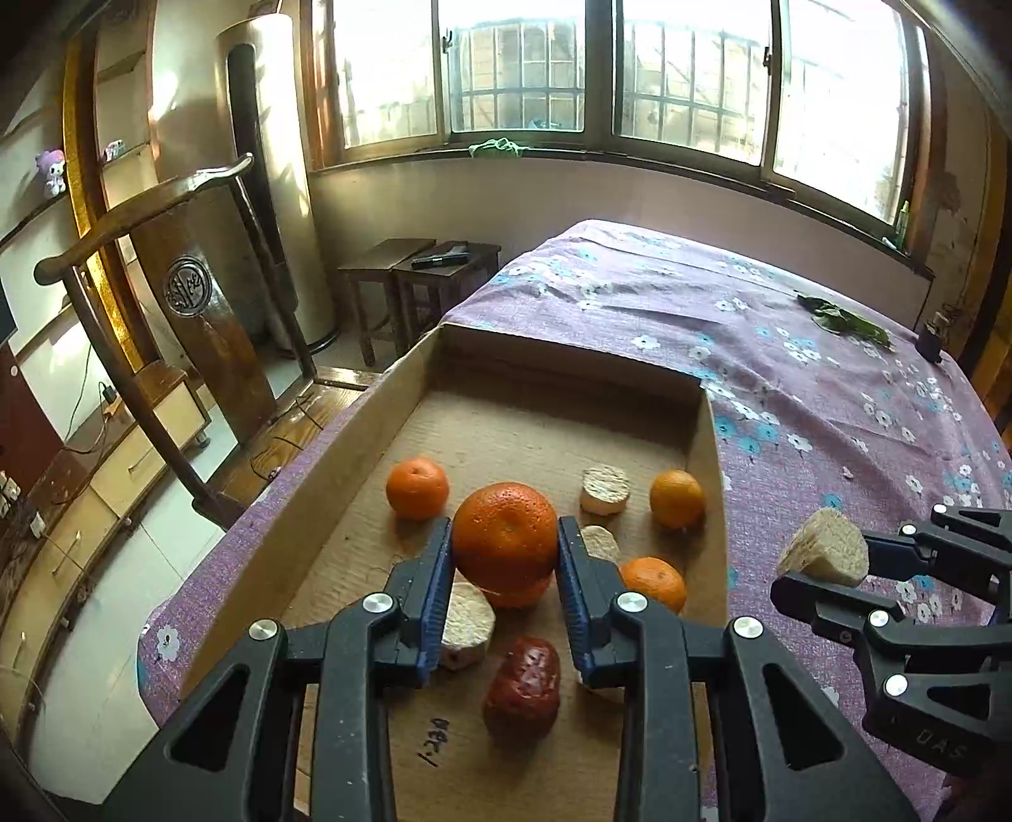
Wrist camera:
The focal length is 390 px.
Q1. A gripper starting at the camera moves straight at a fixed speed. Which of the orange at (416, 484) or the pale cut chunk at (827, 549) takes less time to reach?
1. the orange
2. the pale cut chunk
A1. 2

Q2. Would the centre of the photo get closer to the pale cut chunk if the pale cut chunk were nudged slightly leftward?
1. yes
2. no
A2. 1

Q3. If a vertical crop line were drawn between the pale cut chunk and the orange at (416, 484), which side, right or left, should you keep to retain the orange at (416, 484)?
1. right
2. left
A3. 2

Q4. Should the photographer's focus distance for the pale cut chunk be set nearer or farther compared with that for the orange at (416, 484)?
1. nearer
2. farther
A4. 1

